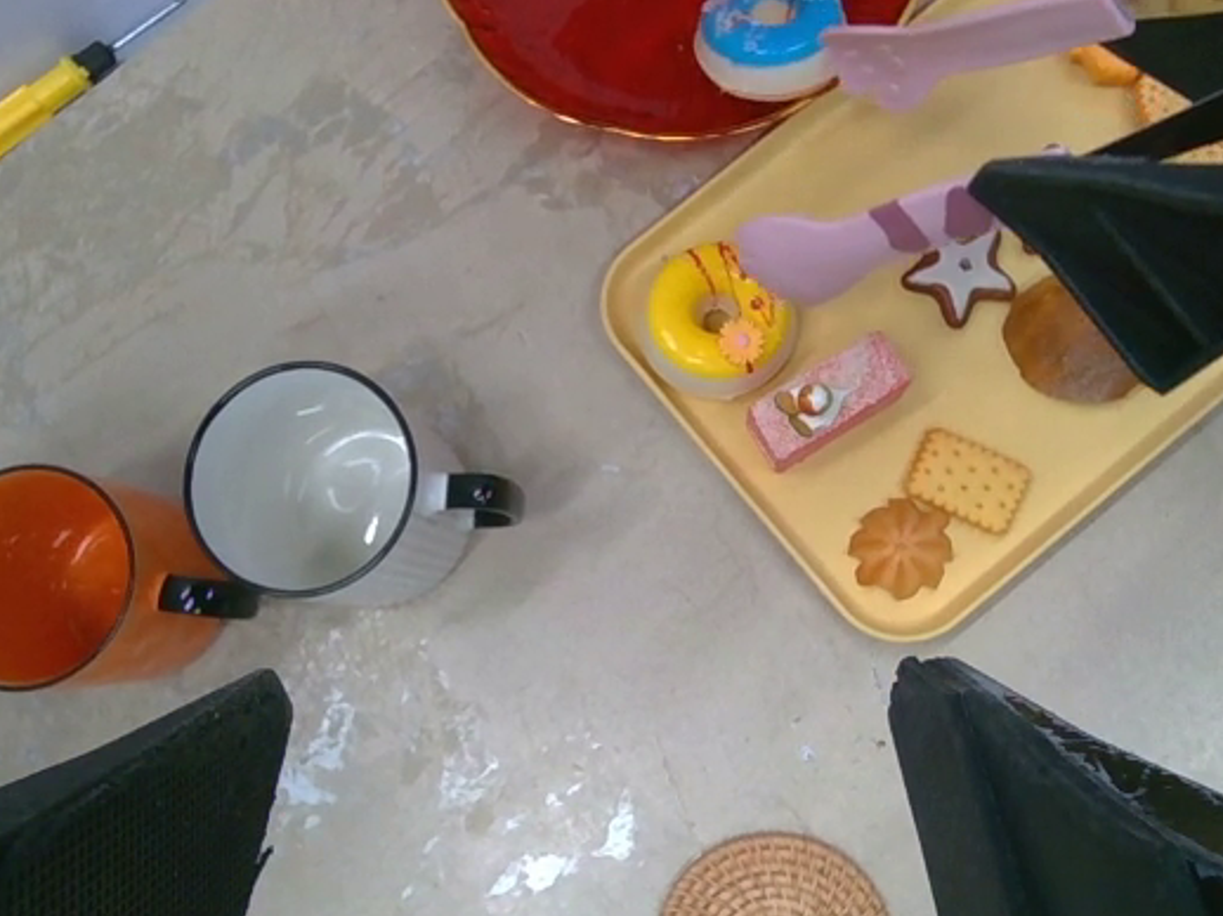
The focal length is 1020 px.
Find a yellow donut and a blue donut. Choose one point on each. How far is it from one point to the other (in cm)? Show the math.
Yellow donut: at (716, 322), depth ≈ 43.4 cm
Blue donut: at (766, 46), depth ≈ 43.7 cm
Offset across the image ≈ 12.2 cm
Depth offset = 43.7 - 43.4 = 0.3 cm
Total distance = sqrt(offset across the image^2 + depth offset^2) = sqrt(12.2^2 + 0.3^2) = 12.2 cm
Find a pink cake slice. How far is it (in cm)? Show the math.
Pixel: (862, 371)
Edge pixels: (756, 443), (899, 355)
Size in the image = sqrt((899 - 756)^2 + (443 - 355)^2) = 168 px
True size ≈ 7.0 cm
Depth = focal length * true size / size in the image = 1020 * 7.0 / 168 = 42.5 cm
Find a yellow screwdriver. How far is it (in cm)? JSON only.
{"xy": [1, 128], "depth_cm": 51.1}
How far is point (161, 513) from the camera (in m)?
0.424
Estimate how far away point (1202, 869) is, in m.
0.072
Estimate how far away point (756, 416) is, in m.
0.422
